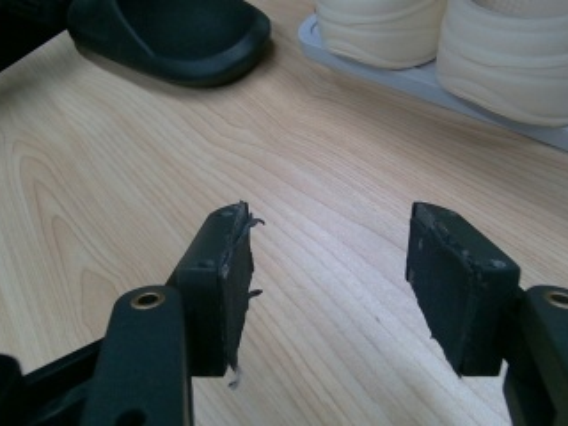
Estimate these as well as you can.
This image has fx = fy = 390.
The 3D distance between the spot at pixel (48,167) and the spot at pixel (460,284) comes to 31cm.
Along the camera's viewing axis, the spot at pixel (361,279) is 18cm out.
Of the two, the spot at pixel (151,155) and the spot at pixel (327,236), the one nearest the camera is the spot at pixel (327,236).
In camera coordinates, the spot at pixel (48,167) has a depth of 30cm.
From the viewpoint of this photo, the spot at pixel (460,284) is 7cm away.
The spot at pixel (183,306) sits 7cm from the camera.
